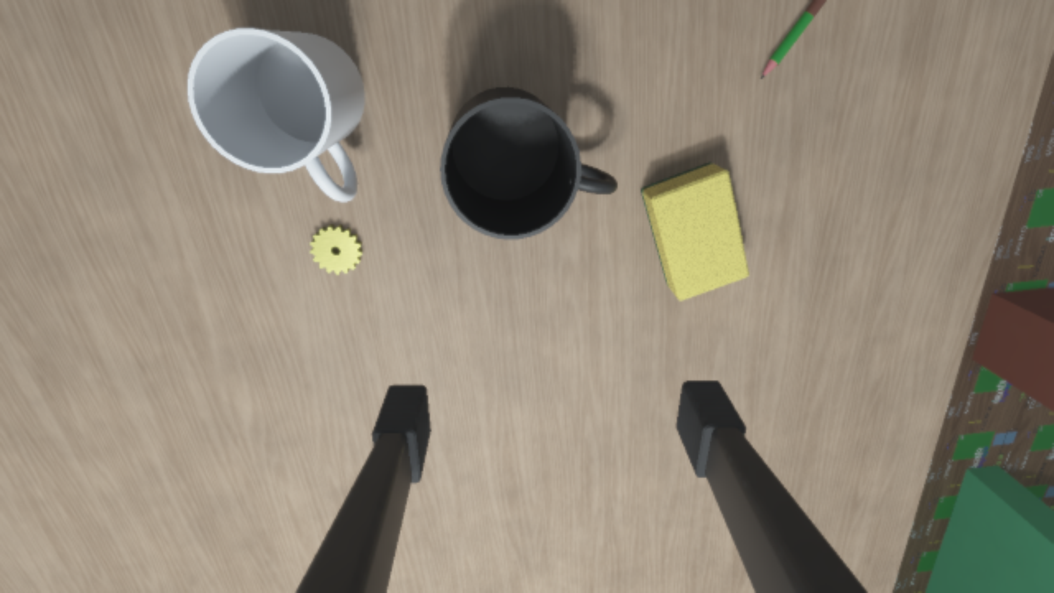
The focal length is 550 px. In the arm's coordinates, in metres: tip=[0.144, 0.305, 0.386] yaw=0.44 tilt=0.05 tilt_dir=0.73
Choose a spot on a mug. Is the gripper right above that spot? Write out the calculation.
Mug: pixel (514, 165)
Where the gripper would land: (506, 167)
Gap right in the picture ~ 0.007 m
Gap up in the picture ~ 0.001 m
Picture right, in the arm's axes = (cos(yaw), sin(yaw)) = (cos(0.44), sin(0.44)) = (0.905, 0.426)
Picture up, in the arm's axes = (-sin(yaw), cos(yaw)) = (-0.426, 0.905)
Move = gap right * picture right + gap up * picture up = 0.007 * (0.905, 0.426) + 0.001 * (-0.426, 0.905) = (0.006, 0.004) m
Target = tip + move = (0.144, 0.305) + (0.006, 0.004) = (0.150, 0.309) m
Distance to move = sqrt(0.006**2 + 0.004**2) = 0.007 m
Lined up (within 0.02 m)? 0.007 < 0.02, so yes
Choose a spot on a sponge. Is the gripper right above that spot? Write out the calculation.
Sponge: pixel (695, 229)
Where the gripper would land: (506, 167)
Gap right in the picture ~ 0.153 m
Gap up in the picture ~ -0.048 m
Picture right, in the arm's axes = (cos(yaw), sin(yaw)) = (cos(0.44), sin(0.44)) = (0.905, 0.426)
Picture up, in the arm's axes = (-sin(yaw), cos(yaw)) = (-0.426, 0.905)
Move = gap right * picture right + gap up * picture up = 0.153 * (0.905, 0.426) + (-0.048) * (-0.426, 0.905) = (0.159, 0.022) m
Target = tip + move = (0.144, 0.305) + (0.159, 0.022) = (0.303, 0.327) m
Distance to move = sqrt(0.159**2 + 0.022**2) = 0.161 m
Lined up (within 0.02 m)? 0.161 >= 0.02, so no
